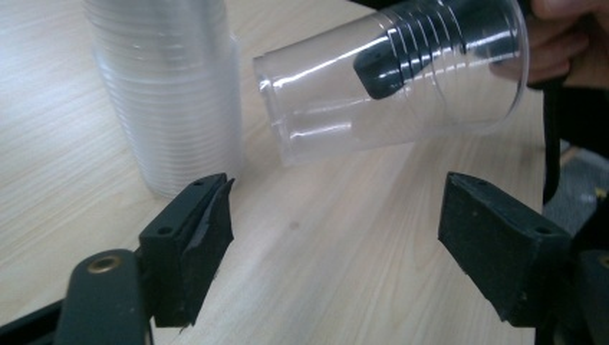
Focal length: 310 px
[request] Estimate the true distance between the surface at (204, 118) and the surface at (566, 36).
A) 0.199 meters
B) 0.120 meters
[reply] A)
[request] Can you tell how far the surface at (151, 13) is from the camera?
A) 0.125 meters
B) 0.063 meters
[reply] A)
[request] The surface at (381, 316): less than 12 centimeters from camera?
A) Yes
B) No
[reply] B)
